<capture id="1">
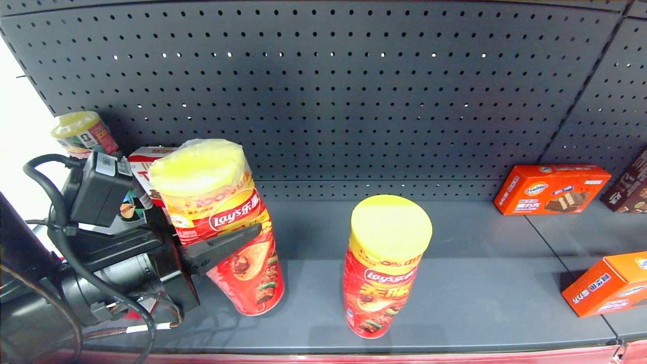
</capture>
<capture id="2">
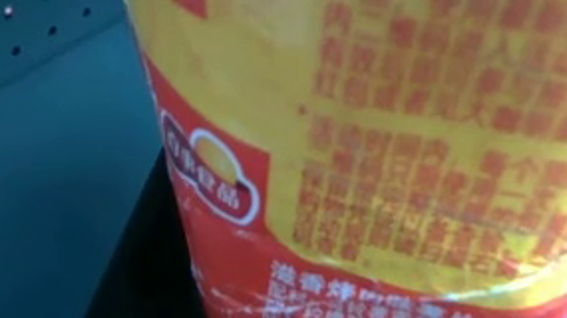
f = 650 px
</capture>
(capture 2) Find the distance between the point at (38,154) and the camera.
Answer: 377 mm
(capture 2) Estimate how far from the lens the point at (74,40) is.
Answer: 373 mm
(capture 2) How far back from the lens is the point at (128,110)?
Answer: 434 mm
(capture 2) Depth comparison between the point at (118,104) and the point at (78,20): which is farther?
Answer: the point at (118,104)
